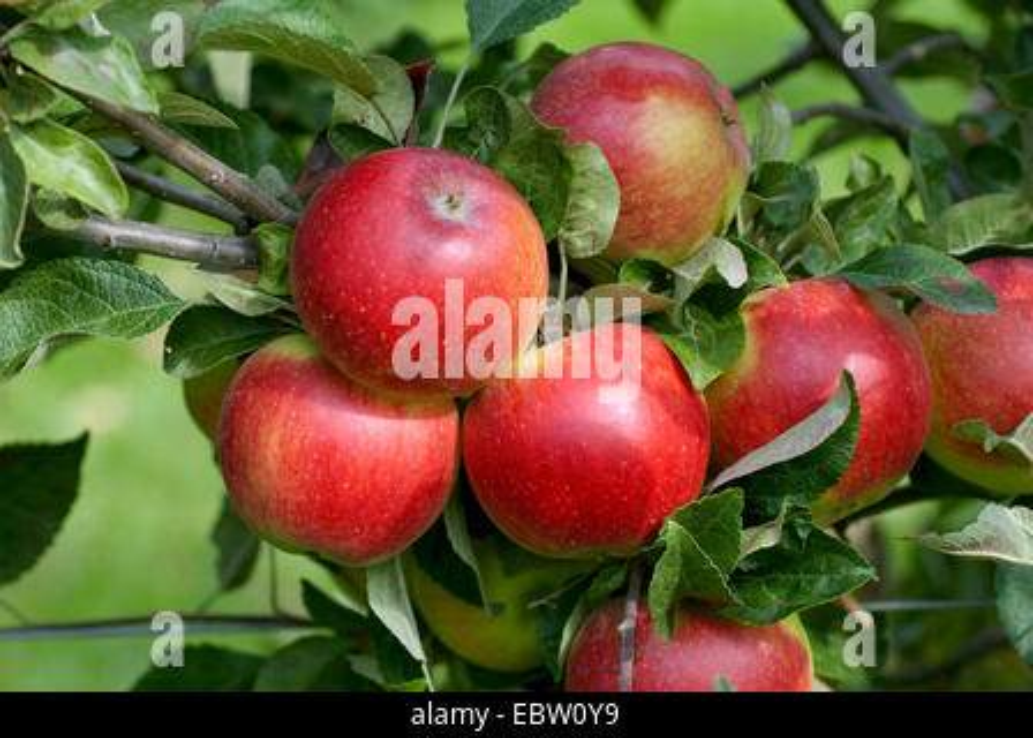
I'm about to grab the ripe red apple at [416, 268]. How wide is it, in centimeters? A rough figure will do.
Roughly 7cm.
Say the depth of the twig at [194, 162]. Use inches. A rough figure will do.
Roughly 25in.
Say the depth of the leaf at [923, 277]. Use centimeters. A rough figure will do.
Roughly 66cm.
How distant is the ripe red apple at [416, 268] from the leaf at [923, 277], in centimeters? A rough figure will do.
Roughly 17cm.
